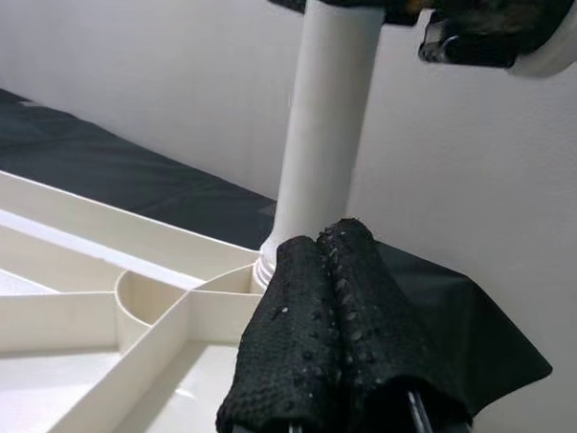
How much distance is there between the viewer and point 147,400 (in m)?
0.19

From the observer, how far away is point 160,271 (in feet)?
0.86

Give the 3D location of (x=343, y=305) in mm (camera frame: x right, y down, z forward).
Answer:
(9, 15, 65)

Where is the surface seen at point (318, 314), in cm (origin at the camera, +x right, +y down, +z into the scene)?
(0.5, 1.6, 6.3)

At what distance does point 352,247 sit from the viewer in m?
0.08

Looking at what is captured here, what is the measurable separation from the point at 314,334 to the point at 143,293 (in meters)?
0.21

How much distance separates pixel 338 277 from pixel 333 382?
2.1 cm

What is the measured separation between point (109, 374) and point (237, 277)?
0.10 metres

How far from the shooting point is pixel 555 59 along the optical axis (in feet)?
0.54

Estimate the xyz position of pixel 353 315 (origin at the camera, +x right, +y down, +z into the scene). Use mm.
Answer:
(10, 16, 62)

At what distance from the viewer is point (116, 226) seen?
28.6 cm

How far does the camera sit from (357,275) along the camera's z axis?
0.07 meters

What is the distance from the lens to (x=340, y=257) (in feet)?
0.26

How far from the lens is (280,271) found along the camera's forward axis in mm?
78

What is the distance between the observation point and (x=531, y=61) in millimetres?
171

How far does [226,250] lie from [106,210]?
92mm

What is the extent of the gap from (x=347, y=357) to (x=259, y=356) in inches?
0.52
